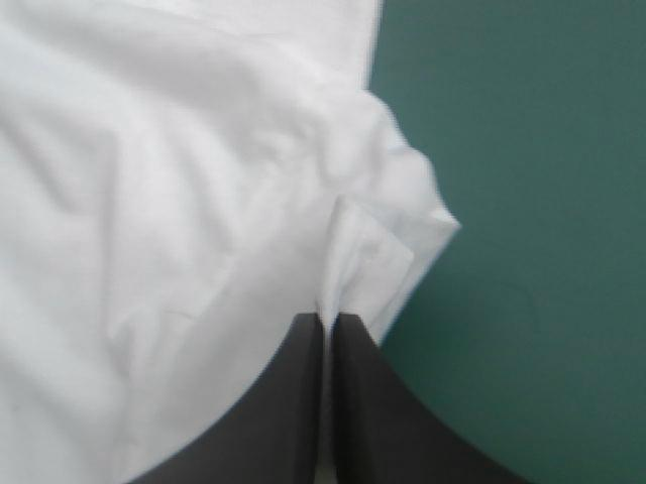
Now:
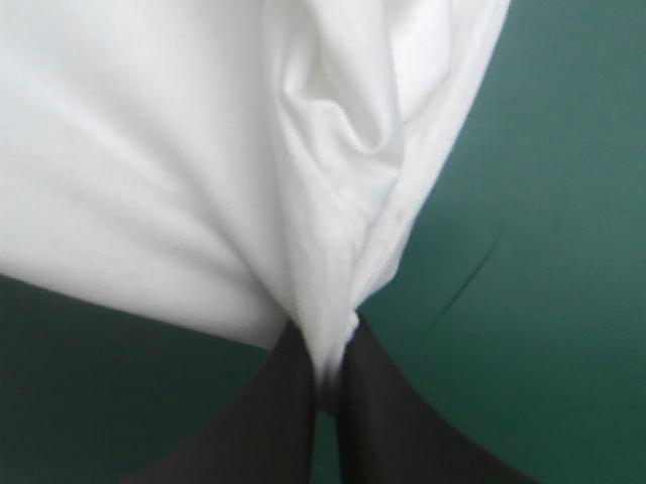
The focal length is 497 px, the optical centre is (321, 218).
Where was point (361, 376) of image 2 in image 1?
on the gripper
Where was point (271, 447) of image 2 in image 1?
on the gripper
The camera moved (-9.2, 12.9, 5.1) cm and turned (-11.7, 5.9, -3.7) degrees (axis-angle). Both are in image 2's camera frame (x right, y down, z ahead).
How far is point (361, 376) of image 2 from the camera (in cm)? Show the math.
Match in image 1: it moves with the camera, so can't triangulate
Estimated depth ≈ 8.9 cm
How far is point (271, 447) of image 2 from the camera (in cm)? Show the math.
Match in image 1: it moves with the camera, so can't triangulate
Estimated depth ≈ 6.7 cm
